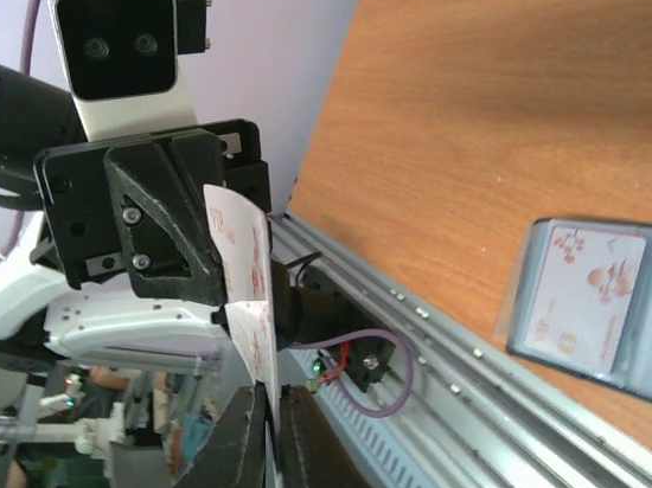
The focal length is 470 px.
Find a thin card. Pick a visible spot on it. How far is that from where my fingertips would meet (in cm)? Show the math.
Where the fingertips would meet: pixel (272, 408), depth ≈ 9.5 cm
Thin card: pixel (589, 270), depth ≈ 29.4 cm
Ahead = object depth - fingertip depth = 29.4 - 9.5 = 19.9 cm
Right of the fingertips ≈ 20.4 cm
Down from the fingertips ≈ -1.6 cm
Straight-line distance = √(ahead² + right² + down²) = √(19.9² + 20.4² + (-1.6)²) = 28.5 cm
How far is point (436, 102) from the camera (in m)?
0.474
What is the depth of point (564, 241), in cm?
31.1
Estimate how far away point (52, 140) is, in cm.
25.0
